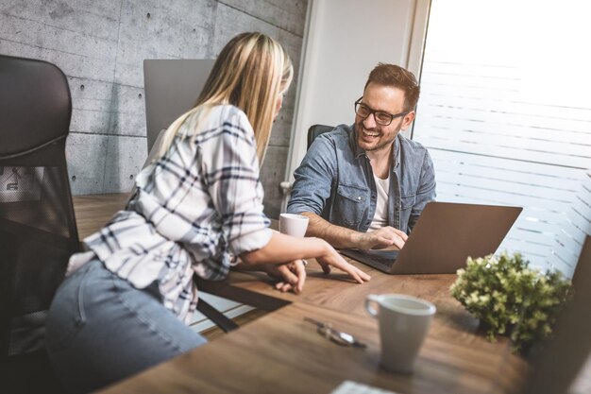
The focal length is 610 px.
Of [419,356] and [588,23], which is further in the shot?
[588,23]

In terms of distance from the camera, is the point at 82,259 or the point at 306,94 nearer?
the point at 82,259

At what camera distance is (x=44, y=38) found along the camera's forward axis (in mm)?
2449

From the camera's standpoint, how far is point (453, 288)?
121cm

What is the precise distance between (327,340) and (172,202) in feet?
1.65

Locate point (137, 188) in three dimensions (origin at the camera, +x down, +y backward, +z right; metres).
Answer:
(-0.02, -1.35, -0.35)

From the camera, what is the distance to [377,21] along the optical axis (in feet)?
14.1

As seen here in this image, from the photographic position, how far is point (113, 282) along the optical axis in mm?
1169

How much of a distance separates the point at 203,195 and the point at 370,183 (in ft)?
3.98

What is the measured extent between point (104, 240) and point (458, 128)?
3.39 metres

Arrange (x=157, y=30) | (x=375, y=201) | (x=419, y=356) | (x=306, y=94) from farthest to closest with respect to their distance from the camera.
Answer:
(x=306, y=94) → (x=157, y=30) → (x=375, y=201) → (x=419, y=356)

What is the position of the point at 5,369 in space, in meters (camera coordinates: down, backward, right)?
(0.35, -1.24, -0.59)

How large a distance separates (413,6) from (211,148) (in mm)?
3327

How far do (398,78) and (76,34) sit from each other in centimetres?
135

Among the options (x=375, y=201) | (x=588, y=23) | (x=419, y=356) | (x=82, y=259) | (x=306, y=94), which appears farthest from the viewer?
(x=306, y=94)

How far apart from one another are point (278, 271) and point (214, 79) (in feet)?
1.60

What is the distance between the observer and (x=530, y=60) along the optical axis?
396cm

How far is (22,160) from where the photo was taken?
4.50 ft

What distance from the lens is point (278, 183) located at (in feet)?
14.7

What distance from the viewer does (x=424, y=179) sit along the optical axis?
258 cm

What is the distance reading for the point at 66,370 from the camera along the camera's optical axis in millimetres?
1117

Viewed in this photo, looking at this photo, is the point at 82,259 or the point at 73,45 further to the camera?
the point at 73,45

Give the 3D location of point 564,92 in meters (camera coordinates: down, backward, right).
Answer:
(-0.67, -3.90, 1.71)
